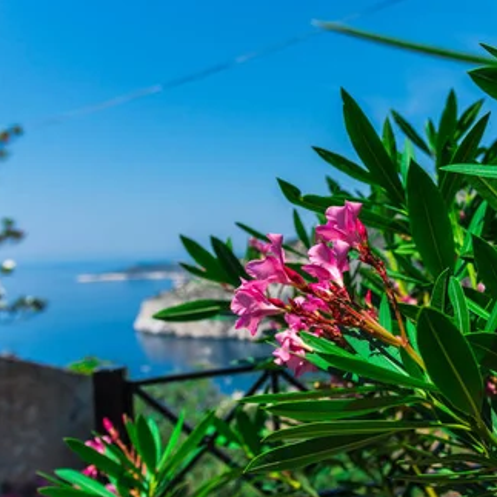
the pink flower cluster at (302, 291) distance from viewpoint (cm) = 69.6
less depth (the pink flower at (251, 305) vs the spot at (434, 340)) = spot at (434, 340)
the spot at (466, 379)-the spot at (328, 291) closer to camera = spot at (466, 379)
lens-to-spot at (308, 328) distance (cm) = 70.3
